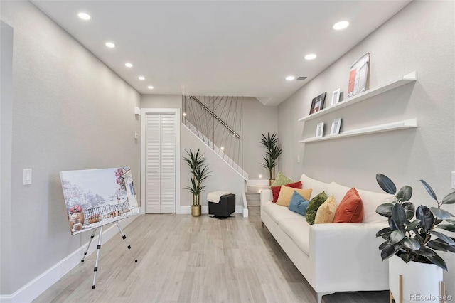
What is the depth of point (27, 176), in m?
2.188
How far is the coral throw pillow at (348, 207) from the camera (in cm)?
231.4
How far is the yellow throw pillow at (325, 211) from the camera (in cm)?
257.8
